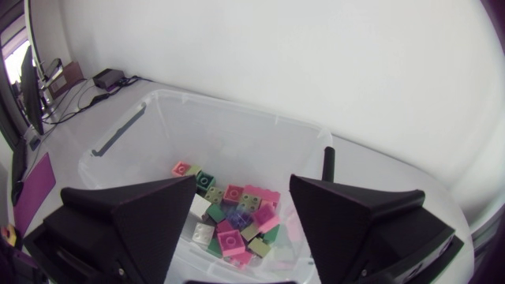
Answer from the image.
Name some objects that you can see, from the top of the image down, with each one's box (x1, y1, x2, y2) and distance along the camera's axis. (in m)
1. clear plastic bin: [79, 90, 332, 283]; 0.268 m
2. pink toy brick: [171, 161, 191, 177]; 0.342 m
3. green toy brick: [185, 165, 201, 176]; 0.333 m
4. green toy brick: [196, 171, 215, 191]; 0.330 m
5. pink toy brick: [223, 185, 244, 204]; 0.310 m
6. pink toy brick: [243, 185, 280, 208]; 0.293 m
7. green toy brick: [204, 187, 224, 204]; 0.306 m
8. green toy brick: [238, 194, 261, 212]; 0.275 m
9. pink toy brick: [252, 204, 280, 234]; 0.234 m
10. green toy brick: [207, 204, 226, 223]; 0.271 m
11. pink toy brick: [217, 220, 234, 233]; 0.250 m
12. white toy brick: [193, 222, 215, 246]; 0.249 m
13. green toy brick: [241, 223, 259, 241]; 0.242 m
14. green toy brick: [263, 225, 280, 245]; 0.236 m
15. pink toy brick: [217, 230, 245, 256]; 0.213 m
16. green toy brick: [248, 237, 271, 258]; 0.226 m
17. green toy brick: [207, 238, 223, 259]; 0.222 m
18. pink toy brick: [230, 252, 253, 269]; 0.212 m

